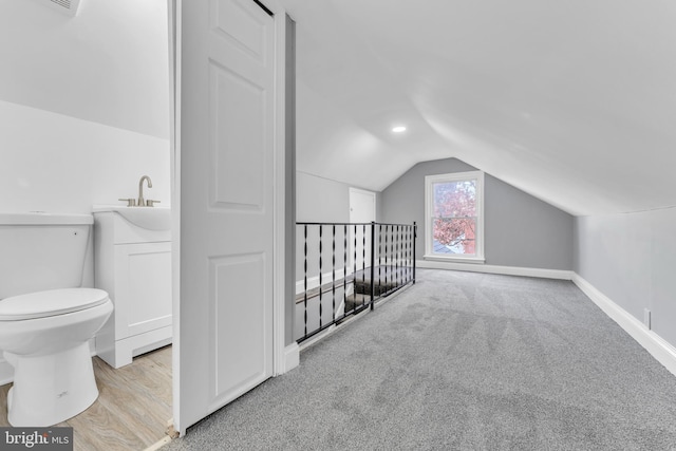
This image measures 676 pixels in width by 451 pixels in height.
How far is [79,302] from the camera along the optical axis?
129cm

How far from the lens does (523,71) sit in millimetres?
1176

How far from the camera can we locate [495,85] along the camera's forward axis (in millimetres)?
1440

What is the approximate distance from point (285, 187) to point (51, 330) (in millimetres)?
1226

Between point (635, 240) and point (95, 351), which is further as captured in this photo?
point (635, 240)

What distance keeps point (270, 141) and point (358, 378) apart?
1.39m

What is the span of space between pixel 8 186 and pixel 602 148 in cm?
327

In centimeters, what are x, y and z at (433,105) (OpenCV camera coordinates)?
(83, -105, 236)

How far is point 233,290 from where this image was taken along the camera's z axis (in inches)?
51.0

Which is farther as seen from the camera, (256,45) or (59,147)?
(59,147)

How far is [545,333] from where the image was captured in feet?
6.97

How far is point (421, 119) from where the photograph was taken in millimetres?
3260

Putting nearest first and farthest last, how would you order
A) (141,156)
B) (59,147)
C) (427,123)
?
(59,147), (141,156), (427,123)

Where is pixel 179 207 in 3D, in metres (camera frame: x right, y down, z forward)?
(-0.64, -0.07, 1.08)

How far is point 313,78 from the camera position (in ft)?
7.48

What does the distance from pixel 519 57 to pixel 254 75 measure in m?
1.21

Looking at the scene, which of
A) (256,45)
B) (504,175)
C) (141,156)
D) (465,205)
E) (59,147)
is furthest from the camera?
(465,205)

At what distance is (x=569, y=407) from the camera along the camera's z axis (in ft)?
4.11

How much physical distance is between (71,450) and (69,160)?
1633mm

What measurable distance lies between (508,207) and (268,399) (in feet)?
15.8

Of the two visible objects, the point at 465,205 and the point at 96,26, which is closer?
the point at 96,26

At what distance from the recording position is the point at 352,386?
1.41 meters

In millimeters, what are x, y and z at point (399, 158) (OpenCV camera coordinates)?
(1111, -1196, 4859)
